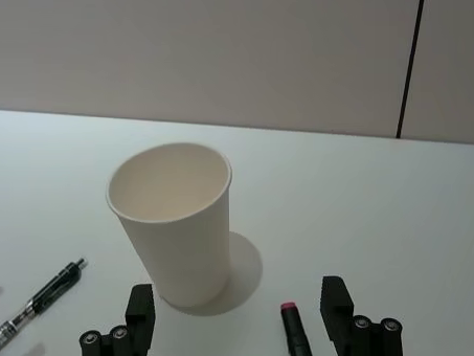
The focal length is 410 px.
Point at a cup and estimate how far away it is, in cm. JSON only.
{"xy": [167, 195], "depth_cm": 34.0}
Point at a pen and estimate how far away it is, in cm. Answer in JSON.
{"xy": [67, 276], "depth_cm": 36.4}
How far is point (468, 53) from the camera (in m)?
0.405
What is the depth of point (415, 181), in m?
0.430
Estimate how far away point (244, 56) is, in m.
0.477
